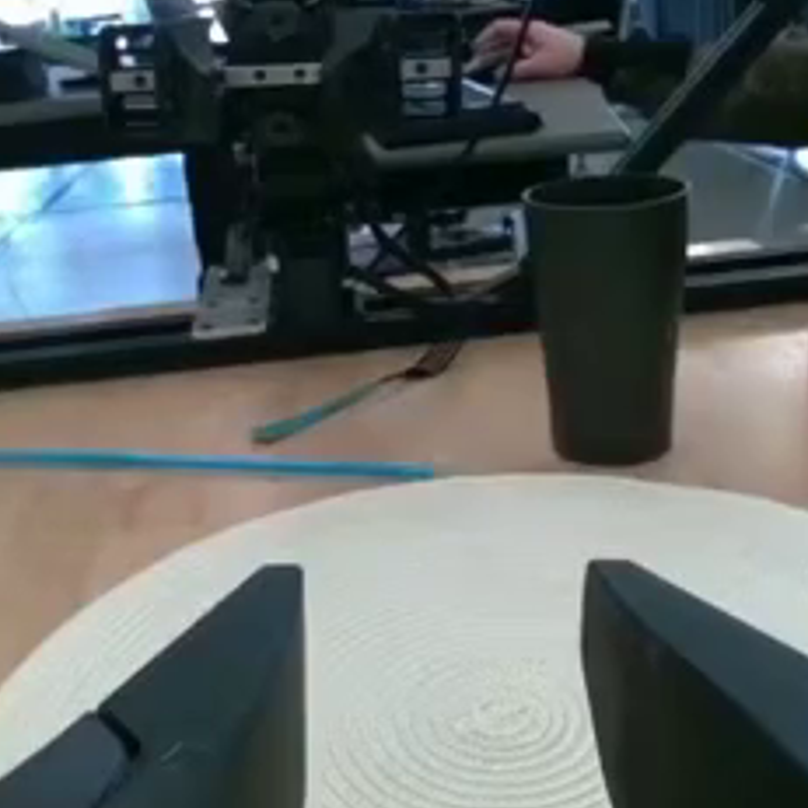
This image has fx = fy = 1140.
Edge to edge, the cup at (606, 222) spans 6 cm.
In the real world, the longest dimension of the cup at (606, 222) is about 14 cm.
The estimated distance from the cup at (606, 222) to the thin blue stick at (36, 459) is 34 cm.
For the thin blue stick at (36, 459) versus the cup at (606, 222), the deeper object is the thin blue stick.
